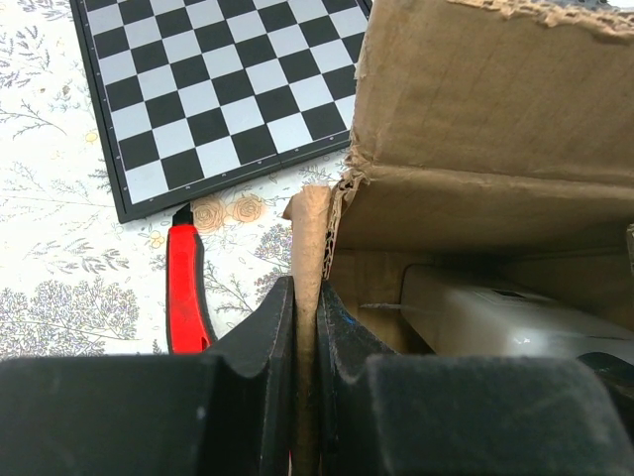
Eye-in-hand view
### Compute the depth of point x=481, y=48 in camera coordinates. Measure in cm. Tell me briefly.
About 8.1 centimeters from the camera.

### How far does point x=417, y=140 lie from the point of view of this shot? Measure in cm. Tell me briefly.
10.6 centimeters or so.

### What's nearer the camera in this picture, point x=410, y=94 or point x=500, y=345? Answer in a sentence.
The closer one is point x=410, y=94.

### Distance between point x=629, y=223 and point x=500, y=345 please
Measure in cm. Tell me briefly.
7.4 centimeters

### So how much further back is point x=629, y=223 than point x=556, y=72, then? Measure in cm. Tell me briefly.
Close to 6.2 centimeters.

